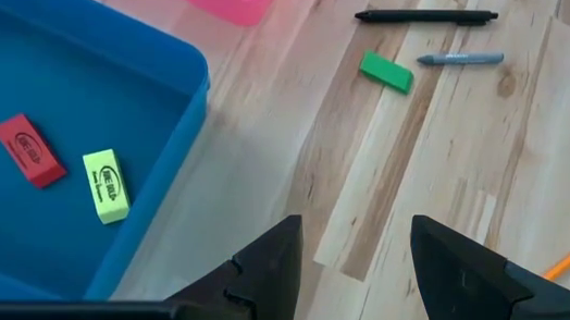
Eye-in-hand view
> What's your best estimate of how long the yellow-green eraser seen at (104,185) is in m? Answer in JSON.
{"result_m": 0.05}
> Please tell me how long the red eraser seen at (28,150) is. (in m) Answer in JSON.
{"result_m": 0.05}
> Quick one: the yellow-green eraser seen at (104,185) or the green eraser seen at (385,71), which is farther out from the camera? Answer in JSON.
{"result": "green eraser"}
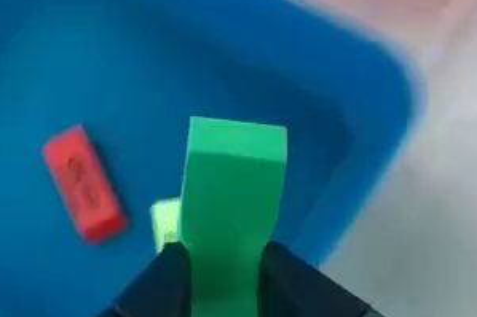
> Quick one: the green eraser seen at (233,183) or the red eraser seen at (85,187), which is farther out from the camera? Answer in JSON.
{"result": "red eraser"}
